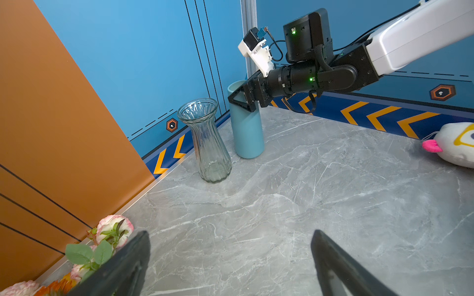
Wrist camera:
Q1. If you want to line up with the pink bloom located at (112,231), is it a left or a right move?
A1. Left.

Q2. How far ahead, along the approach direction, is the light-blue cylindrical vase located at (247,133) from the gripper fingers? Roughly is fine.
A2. 0.38 metres.

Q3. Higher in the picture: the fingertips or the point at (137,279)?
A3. The fingertips.

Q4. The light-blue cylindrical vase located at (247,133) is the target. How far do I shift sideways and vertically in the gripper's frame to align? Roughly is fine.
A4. 0.05 metres right / 0.10 metres down.

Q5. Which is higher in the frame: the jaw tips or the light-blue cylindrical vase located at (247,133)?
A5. The light-blue cylindrical vase located at (247,133).

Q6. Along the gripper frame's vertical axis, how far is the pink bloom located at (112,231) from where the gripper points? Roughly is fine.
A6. 0.26 metres down.

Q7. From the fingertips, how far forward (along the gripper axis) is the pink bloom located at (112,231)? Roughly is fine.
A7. 0.21 metres.

